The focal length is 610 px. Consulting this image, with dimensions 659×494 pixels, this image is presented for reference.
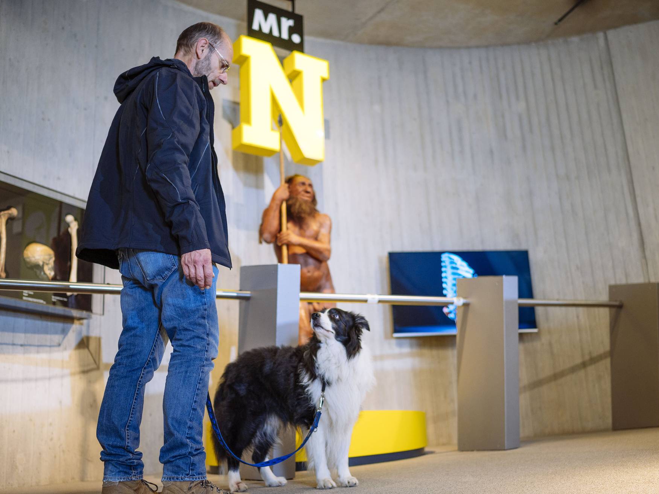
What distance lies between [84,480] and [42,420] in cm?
45

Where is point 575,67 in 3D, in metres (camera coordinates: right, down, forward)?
(2.43, -1.77, 5.92)

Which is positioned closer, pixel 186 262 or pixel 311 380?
pixel 186 262

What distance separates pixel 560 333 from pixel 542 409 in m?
0.70

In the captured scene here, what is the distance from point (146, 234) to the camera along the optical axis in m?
1.76

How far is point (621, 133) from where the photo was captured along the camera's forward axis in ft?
18.7

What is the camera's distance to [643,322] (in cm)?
419

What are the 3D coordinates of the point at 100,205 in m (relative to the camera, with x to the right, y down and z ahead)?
(-0.68, -0.12, 1.84)

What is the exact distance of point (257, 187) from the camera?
5188 millimetres

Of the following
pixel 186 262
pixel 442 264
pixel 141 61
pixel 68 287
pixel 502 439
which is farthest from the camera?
pixel 442 264

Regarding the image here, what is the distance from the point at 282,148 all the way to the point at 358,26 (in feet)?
4.51

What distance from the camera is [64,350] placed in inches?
146

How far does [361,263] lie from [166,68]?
3.76m

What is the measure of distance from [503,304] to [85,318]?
258cm

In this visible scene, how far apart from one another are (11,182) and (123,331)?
84.2 inches

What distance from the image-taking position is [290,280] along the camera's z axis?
9.43ft

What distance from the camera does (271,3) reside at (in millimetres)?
5263

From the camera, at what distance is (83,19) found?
4.31m

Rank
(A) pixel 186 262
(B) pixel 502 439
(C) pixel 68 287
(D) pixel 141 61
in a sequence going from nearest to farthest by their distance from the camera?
(A) pixel 186 262
(C) pixel 68 287
(B) pixel 502 439
(D) pixel 141 61

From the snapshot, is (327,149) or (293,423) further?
(327,149)

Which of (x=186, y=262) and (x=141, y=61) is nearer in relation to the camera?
(x=186, y=262)

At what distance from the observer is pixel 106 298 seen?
13.2 ft

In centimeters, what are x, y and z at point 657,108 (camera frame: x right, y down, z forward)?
(305, -128, 555)
